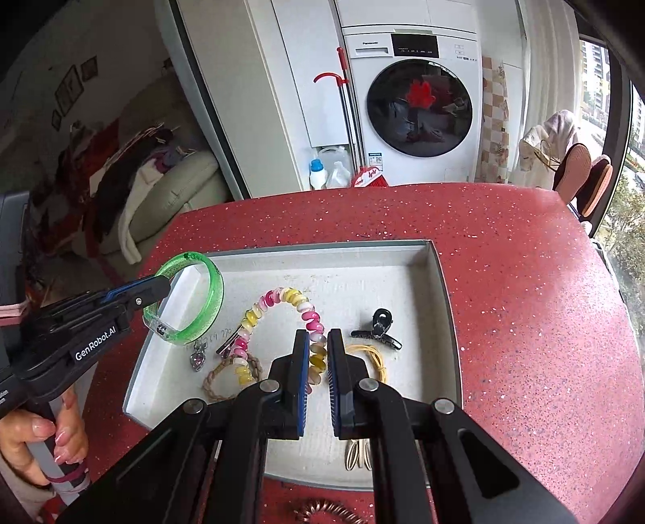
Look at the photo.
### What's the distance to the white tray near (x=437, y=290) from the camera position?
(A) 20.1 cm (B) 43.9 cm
A

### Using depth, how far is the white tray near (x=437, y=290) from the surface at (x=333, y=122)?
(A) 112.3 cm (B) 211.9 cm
A

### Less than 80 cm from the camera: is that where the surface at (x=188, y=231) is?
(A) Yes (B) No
A

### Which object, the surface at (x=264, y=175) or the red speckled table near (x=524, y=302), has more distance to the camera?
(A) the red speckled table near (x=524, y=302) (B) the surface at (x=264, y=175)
B

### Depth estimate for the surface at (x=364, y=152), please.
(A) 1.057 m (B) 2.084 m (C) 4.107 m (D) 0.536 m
A

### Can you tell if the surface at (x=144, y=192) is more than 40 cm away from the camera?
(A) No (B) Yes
B

